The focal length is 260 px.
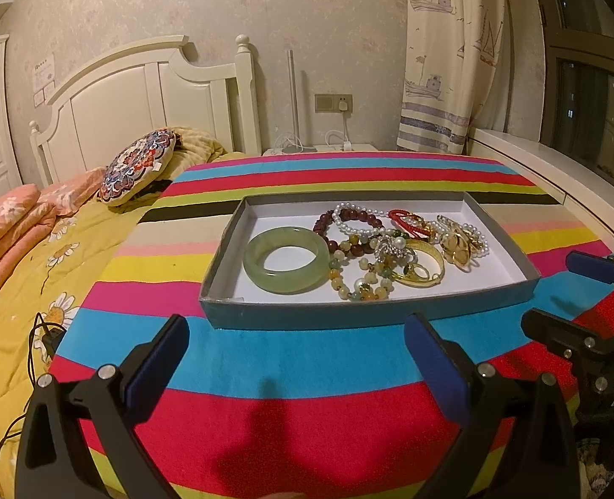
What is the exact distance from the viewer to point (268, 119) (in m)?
1.075

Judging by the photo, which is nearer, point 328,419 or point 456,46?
point 328,419

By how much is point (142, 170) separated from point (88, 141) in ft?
2.594

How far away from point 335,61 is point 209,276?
3.736 feet

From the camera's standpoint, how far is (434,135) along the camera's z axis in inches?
31.64

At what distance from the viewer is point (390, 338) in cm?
17.5

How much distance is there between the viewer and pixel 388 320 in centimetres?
17.9

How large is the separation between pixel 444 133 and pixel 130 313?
1003 mm

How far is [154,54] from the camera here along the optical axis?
30.64 inches

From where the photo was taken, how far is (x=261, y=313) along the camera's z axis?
172mm

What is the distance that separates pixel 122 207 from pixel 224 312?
35.36 inches

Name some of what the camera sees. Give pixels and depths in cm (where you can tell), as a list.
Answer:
- curtain (446,58): 63.6 cm
- silver brooch (391,253): 22.1 cm
- striped multicoloured cloth (298,358): 16.7 cm
- pale green jade bangle (286,265)
- white headboard (137,104): 91.4 cm
- dark red bead bracelet (327,229)

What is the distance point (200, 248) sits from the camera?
27.7 cm

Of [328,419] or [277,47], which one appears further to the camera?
[277,47]

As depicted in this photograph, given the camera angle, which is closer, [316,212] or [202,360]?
[202,360]

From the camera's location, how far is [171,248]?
0.278 meters

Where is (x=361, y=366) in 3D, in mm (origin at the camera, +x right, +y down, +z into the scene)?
(37, 78, 159)

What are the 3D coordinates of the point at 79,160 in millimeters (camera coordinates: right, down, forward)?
(-1322, -511, 1022)
